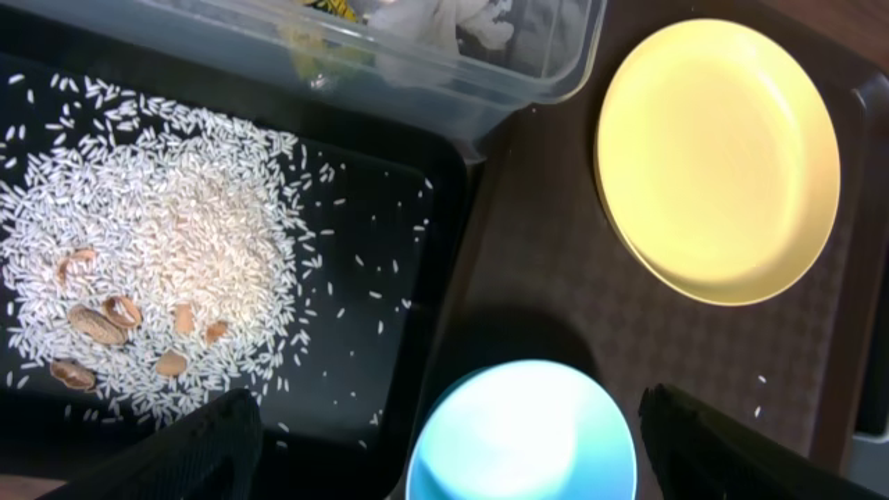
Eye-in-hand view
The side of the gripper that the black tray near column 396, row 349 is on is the left.
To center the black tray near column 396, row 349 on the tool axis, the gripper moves 2.9 cm left and 8.8 cm down.
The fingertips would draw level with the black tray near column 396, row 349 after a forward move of 13.2 cm.
